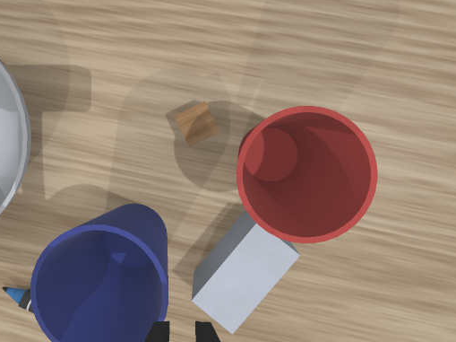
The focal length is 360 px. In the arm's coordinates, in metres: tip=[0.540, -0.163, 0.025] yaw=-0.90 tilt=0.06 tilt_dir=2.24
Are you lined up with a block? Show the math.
Block: pixel (240, 272)
Spot straight below the gripper: (192, 242)
Error right in the picture ≈ 0.032 m
Error up in the picture ≈ -0.003 m
Picture right, in the arm's axes = (cos(yaw), sin(yaw)) = (cos(-0.90), sin(-0.90)) = (0.622, -0.783)
Picture up, in the arm's axes = (-sin(yaw), cos(yaw)) = (0.783, 0.622)
Move = error right × picture right + error up × picture up = 0.032 × (0.622, -0.783) + (-0.003) × (0.783, 0.622) = (0.018, -0.027) m
Target = tip + move = (0.540, -0.163) + (0.018, -0.027) = (0.558, -0.190) m
Length of the move = √(0.018² + (-0.027)²) = 0.032 m
Lined up (within 0.02 m)? 0.032 ≥ 0.02, so no
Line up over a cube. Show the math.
Cube: pixel (196, 124)
Spot straight below the gripper: (192, 242)
Error right in the picture ≈ 0.004 m
Error up in the picture ≈ 0.092 m
Picture right, in the arm's axes = (cos(yaw), sin(yaw)) = (cos(-0.90), sin(-0.90)) = (0.622, -0.783)
Picture up, in the arm's axes = (-sin(yaw), cos(yaw)) = (0.783, 0.622)
Move = error right × picture right + error up × picture up = 0.004 × (0.622, -0.783) + 0.092 × (0.783, 0.622) = (0.075, 0.054) m
Target = tip + move = (0.540, -0.163) + (0.075, 0.054) = (0.615, -0.109) m
Length of the move = √(0.075² + 0.054²) = 0.092 m
Lined up already (within 0.02 m)? 0.092 ≥ 0.02, so no
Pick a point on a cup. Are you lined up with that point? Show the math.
Cup: pixel (103, 281)
Spot straight below the gripper: (192, 242)
Error right in the picture ≈ -0.061 m
Error up in the picture ≈ -0.017 m
Picture right, in the arm's axes = (cos(yaw), sin(yaw)) = (cos(-0.90), sin(-0.90)) = (0.622, -0.783)
Picture up, in the arm's axes = (-sin(yaw), cos(yaw)) = (0.783, 0.622)
Move = error right × picture right + error up × picture up = -0.061 × (0.622, -0.783) + (-0.017) × (0.783, 0.622) = (-0.051, 0.037) m
Target = tip + move = (0.540, -0.163) + (-0.051, 0.037) = (0.489, -0.126) m
Length of the move = √((-0.051)² + 0.037²) = 0.063 m
Lined up (within 0.02 m)? 0.063 ≥ 0.02, so no
